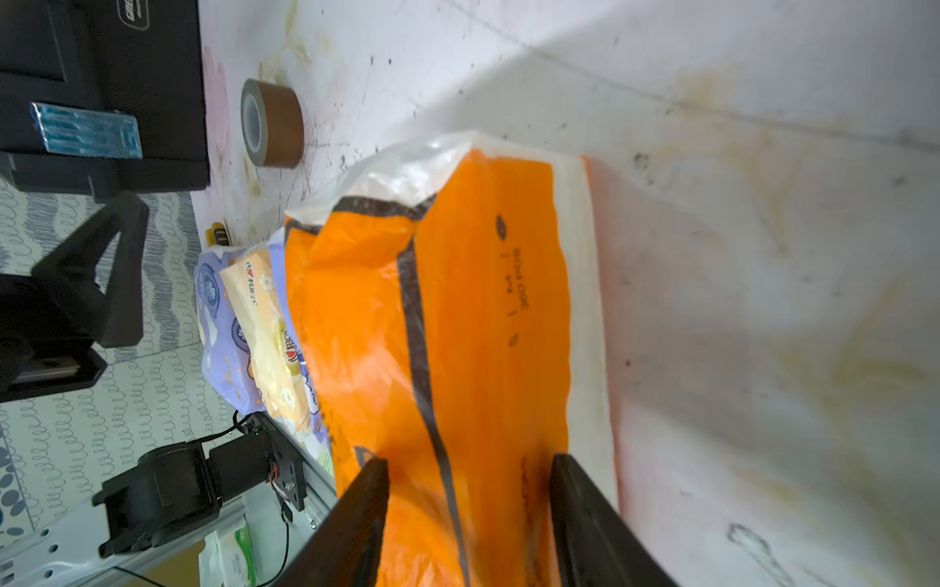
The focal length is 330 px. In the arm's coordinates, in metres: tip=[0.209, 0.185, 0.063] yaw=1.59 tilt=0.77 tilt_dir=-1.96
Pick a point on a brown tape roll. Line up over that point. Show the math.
Brown tape roll: pixel (271, 124)
Where the gripper would land: (467, 474)
Offset right in the image ~ -0.210 m
Offset up in the image ~ 0.130 m
Image right, in the arm's axes = (cos(yaw), sin(yaw)) = (cos(1.59), sin(1.59)) = (-0.019, 1.000)
Image up, in the arm's axes = (-sin(yaw), cos(yaw)) = (-1.000, -0.019)
Move = offset right * image right + offset up * image up = -0.210 * (-0.019, 1.000) + 0.130 * (-1.000, -0.019) = (-0.126, -0.212) m
Target = tip + move = (0.209, 0.185) + (-0.126, -0.212) = (0.083, -0.027) m
Distance to move = sqrt((-0.126)**2 + (-0.212)**2) = 0.247 m
Lined up to begin with (within 0.02 m)? 0.247 >= 0.02, so no
